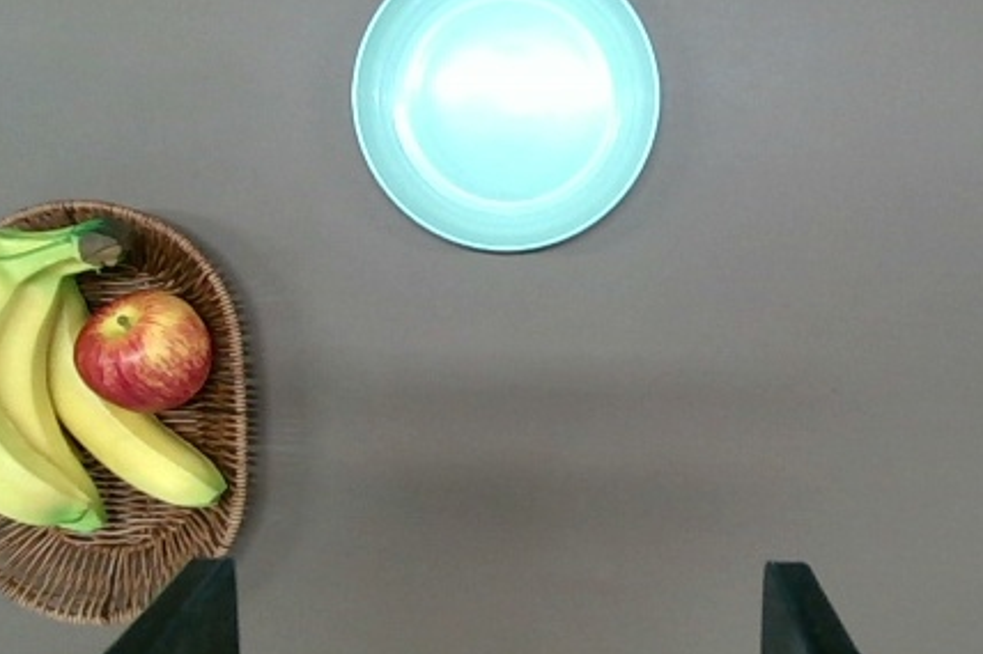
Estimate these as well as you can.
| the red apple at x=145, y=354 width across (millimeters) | 76 |
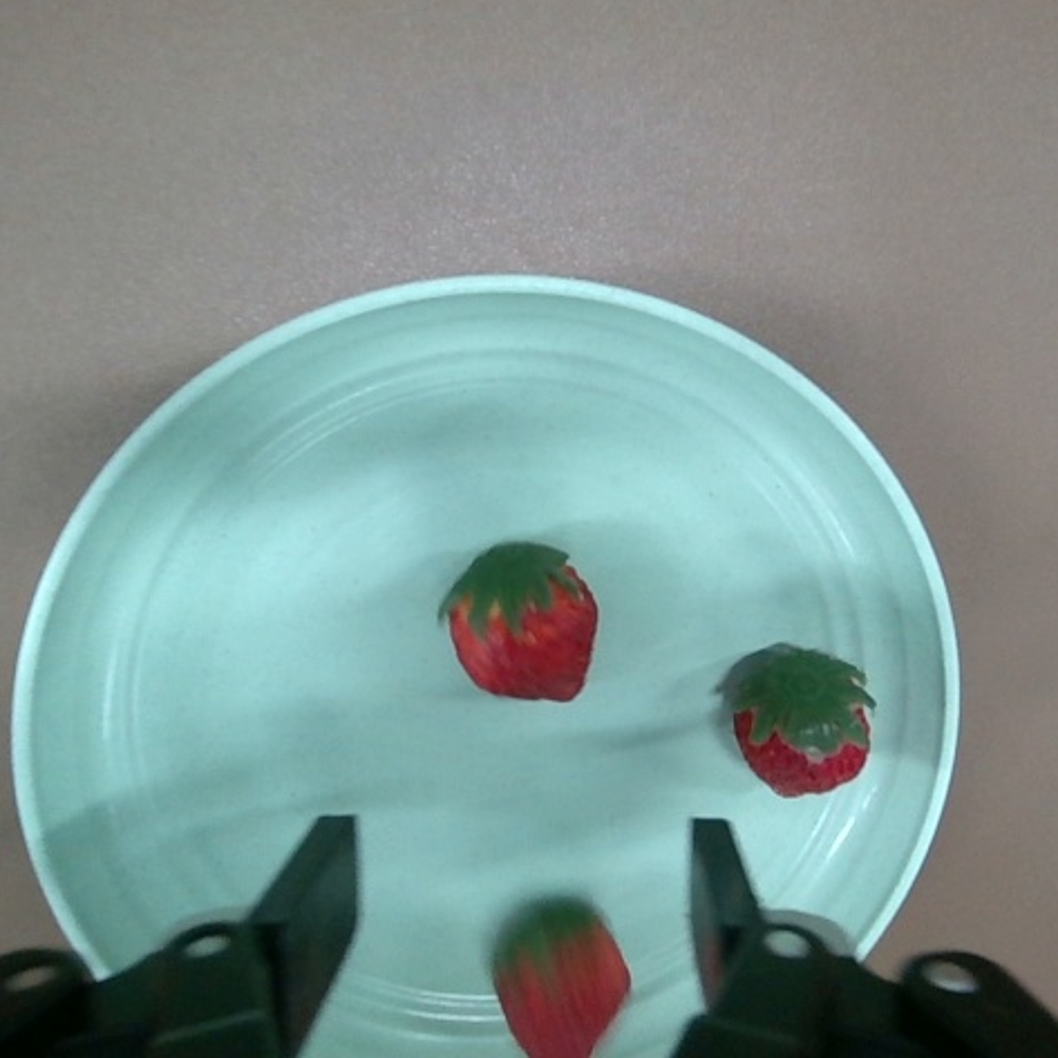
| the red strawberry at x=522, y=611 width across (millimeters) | 30 |
